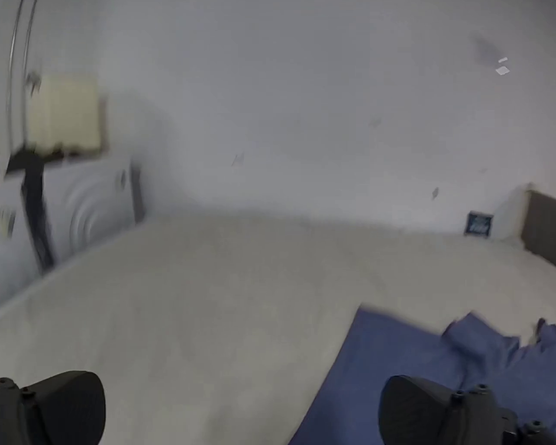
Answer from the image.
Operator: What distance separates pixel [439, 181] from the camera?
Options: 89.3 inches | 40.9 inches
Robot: 40.9 inches
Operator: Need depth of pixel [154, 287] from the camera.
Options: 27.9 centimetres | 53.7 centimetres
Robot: 53.7 centimetres
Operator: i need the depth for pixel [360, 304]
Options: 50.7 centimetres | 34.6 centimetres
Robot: 50.7 centimetres
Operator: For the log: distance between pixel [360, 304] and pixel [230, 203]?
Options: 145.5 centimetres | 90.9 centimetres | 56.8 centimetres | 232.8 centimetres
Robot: 90.9 centimetres
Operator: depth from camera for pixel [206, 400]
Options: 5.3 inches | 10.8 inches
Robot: 10.8 inches
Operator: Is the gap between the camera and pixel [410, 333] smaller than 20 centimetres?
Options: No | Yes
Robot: No
